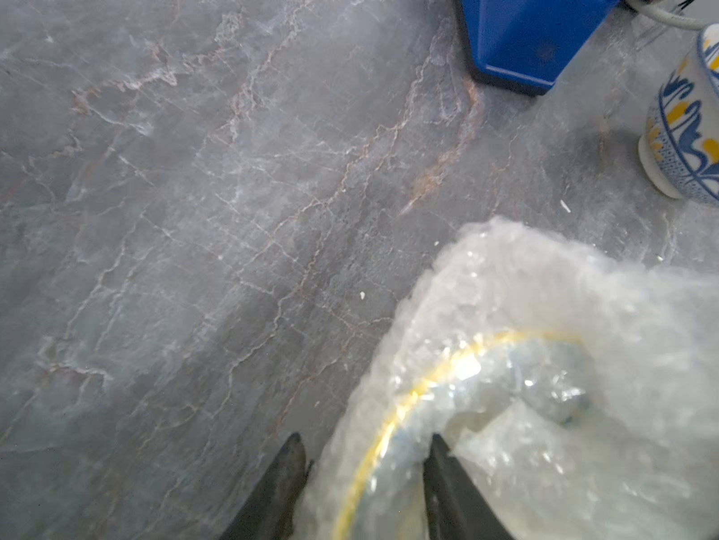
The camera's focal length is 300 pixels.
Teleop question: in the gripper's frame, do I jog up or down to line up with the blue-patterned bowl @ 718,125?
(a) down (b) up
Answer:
b
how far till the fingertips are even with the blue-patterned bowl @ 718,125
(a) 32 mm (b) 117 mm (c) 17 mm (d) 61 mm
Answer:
b
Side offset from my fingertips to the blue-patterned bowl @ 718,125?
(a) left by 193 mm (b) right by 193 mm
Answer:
b
